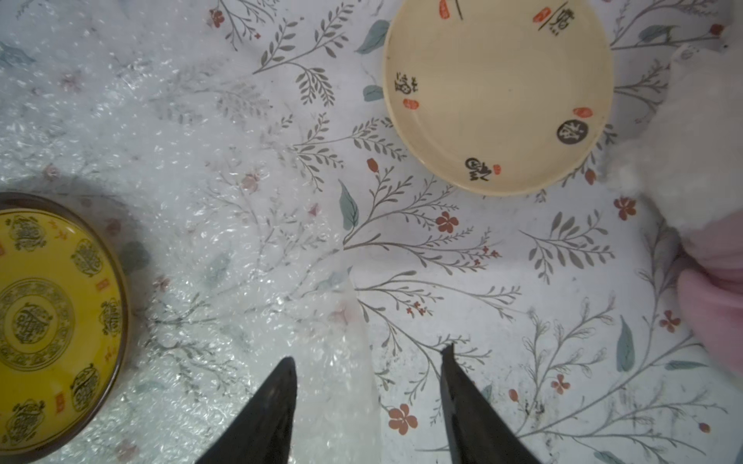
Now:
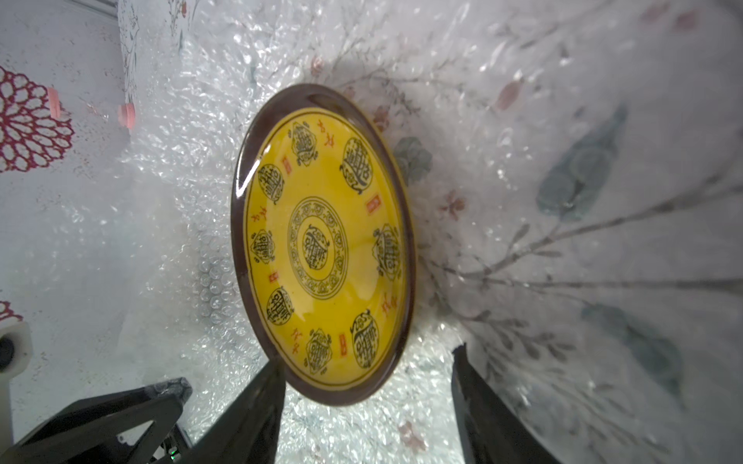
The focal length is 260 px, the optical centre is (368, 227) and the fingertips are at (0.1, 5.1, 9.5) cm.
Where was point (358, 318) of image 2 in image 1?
[81, 373]
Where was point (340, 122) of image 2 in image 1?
[74, 227]
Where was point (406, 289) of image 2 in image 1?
[121, 339]
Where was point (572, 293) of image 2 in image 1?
[216, 322]
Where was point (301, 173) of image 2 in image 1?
[20, 257]
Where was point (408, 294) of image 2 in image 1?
[124, 342]
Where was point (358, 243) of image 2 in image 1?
[86, 313]
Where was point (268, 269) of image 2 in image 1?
out of view
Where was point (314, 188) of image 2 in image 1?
[38, 271]
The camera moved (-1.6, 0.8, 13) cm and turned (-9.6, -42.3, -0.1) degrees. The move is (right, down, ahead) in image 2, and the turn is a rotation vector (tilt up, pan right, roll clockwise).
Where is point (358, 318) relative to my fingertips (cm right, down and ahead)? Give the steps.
Same point in image 1: (81, 373)
Lens distortion: small, but non-square pixels can throw off triangulation
Estimated depth ≈ 12.6 cm
Right of the camera ≈ -0.5 cm
Down from the camera ≈ 4.1 cm
From the fingertips = (right, down, depth) - fingertips = (-0.5, 4.1, 12.6) - (0.1, 5.1, 9.5) = (-0.6, -1.0, 3.1) cm
If I closed now, would that point be between the fingertips? no
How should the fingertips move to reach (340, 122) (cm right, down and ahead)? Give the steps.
Same point in image 1: (74, 227)
Lens distortion: small, but non-square pixels can throw off triangulation
Estimated depth ≈ 11.3 cm
Right of the camera ≈ -1.2 cm
Down from the camera ≈ -4.3 cm
From the fingertips = (right, down, depth) - fingertips = (-1.2, -4.3, 11.3) - (0.1, 5.1, 9.5) = (-1.3, -9.4, 1.8) cm
If I closed now, would that point be between the fingertips? no
